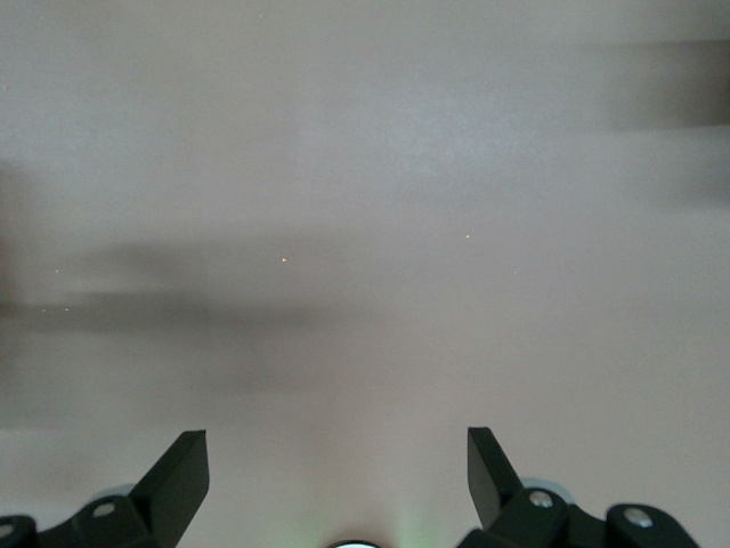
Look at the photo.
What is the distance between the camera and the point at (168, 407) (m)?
0.644 m

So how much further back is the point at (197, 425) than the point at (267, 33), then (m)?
0.122 m

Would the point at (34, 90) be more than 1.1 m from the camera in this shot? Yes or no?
No

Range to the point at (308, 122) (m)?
0.551 m

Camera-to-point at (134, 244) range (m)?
0.589 m

